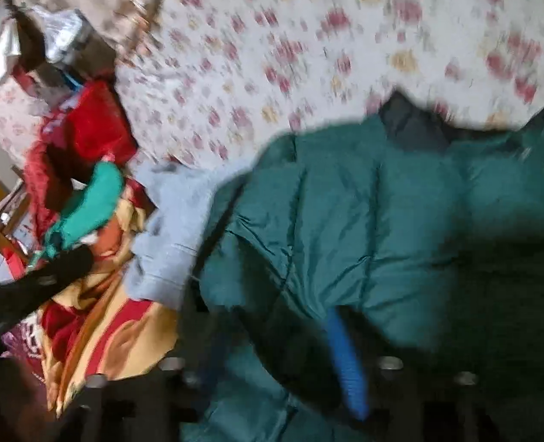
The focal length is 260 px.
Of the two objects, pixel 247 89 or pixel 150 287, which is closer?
pixel 150 287

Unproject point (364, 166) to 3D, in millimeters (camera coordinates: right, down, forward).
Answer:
(65, -40, 177)

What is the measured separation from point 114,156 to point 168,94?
0.236 meters

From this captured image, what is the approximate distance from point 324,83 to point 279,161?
0.111 meters

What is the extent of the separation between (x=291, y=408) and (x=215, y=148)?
36.1cm

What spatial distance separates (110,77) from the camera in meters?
0.571

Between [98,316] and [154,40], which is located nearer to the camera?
[98,316]

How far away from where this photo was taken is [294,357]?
0.139m

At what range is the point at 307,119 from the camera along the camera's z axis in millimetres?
278

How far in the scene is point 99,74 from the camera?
21.32 inches

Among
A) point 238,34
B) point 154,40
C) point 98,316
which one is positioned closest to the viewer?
point 238,34

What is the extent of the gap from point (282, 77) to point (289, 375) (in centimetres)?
30.2

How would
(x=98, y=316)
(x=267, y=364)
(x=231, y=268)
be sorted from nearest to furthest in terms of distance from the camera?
1. (x=267, y=364)
2. (x=231, y=268)
3. (x=98, y=316)

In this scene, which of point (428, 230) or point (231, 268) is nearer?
point (428, 230)

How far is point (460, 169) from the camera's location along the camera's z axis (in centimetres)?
12.8

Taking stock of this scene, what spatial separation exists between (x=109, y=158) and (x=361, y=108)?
1.962 feet

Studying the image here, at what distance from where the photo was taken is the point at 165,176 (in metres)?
0.409

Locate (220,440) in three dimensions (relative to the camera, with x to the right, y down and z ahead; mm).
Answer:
(-32, 130, 115)

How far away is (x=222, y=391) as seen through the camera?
14.1 centimetres

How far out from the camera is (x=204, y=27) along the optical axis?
1.117 ft

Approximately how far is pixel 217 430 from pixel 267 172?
0.192m

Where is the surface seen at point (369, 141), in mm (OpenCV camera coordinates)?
(72, -61, 184)

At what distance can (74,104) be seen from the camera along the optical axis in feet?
1.650
